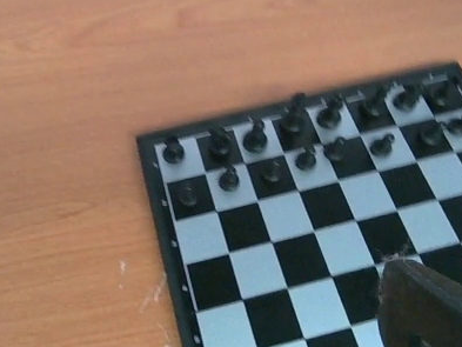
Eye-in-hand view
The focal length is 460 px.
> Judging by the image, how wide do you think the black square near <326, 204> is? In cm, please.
Around 3.0cm
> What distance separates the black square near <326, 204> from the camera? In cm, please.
Around 33.7cm
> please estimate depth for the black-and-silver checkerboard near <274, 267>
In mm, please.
Around 318mm
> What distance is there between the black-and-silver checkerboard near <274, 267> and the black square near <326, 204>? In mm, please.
Around 62mm
